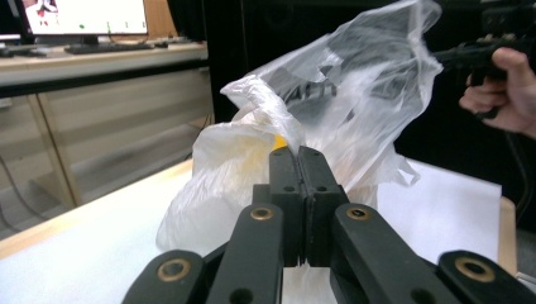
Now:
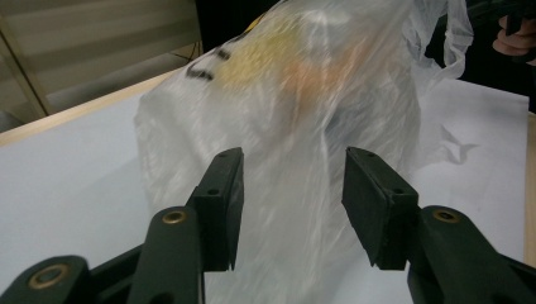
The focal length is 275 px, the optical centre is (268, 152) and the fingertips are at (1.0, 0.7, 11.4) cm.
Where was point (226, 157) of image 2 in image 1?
[250, 280]
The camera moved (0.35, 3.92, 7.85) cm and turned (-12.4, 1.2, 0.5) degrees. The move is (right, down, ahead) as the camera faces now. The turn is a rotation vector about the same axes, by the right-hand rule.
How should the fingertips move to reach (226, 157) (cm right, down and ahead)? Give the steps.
In image 1: (250, 280)
Lens distortion: small
Without the rotation = (250, 280) rotated by (12.4, -1.2, -0.5) degrees = (246, 214)
Disparity in y = 214 − 157 = 57 px
Pixels from centre = 214 − 152 = 62 px
Depth = (focal length × move down − pixels from centre × move ahead) / disparity = (275 × 3.92 − 62 × 7.85) / 57 = (1078 − 486.7) / 57 = 591.3 / 57 = 10.4 cm
Right of the camera = (x − centre x) × depth / focal length = (226 − 268) × 10.4 / 275 = -1.6 cm
Down from the camera = (y − centre y) × depth / focal length = (157 − 152) × 10.4 / 275 = 0.2 cm
From the fingertips = (right, down, depth) − fingertips = (-1.6, 0.2, 10.4) − (1.0, 0.7, 11.4) = (-2.6, -0.5, -1.0) cm
Between the fingers? maybe
